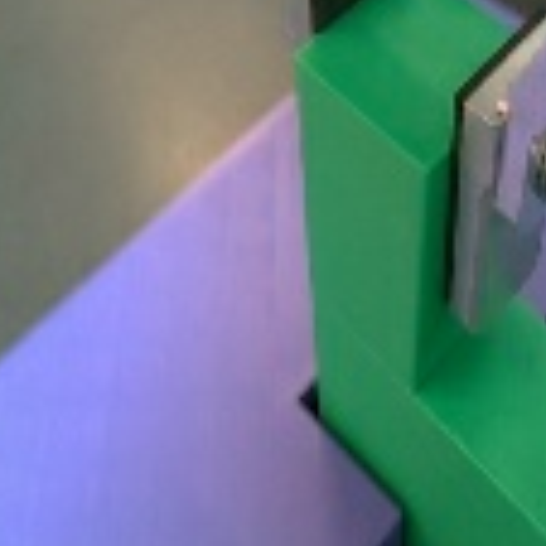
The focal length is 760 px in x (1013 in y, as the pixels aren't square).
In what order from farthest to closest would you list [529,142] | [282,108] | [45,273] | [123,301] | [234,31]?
[234,31] → [45,273] → [282,108] → [123,301] → [529,142]

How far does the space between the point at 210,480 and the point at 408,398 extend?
5.3 cm

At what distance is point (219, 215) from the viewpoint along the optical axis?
220 millimetres

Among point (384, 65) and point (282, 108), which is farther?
point (282, 108)

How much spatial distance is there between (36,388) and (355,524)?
0.085 metres

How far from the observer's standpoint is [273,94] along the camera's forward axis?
12.80 inches

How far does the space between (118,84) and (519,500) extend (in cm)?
24.8

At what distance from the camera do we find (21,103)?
0.338m

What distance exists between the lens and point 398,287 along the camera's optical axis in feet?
0.441

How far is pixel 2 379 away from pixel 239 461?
0.064 meters

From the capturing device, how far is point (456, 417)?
14.5 centimetres

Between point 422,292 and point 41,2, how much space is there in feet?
0.949

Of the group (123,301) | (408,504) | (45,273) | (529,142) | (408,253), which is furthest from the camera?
(45,273)

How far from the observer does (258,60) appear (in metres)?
0.338

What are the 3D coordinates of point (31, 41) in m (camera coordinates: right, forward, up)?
(-0.105, 0.359, 0.076)

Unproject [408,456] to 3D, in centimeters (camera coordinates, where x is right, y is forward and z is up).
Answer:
(2.9, 16.1, -3.0)

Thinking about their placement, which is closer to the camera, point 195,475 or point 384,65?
point 384,65

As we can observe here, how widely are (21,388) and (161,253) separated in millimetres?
45

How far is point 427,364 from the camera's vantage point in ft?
0.483

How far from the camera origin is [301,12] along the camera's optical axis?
135 millimetres

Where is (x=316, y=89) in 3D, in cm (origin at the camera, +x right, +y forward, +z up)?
(0.8, 13.0, 2.3)

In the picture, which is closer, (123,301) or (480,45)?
(480,45)

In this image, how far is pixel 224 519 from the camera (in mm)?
172
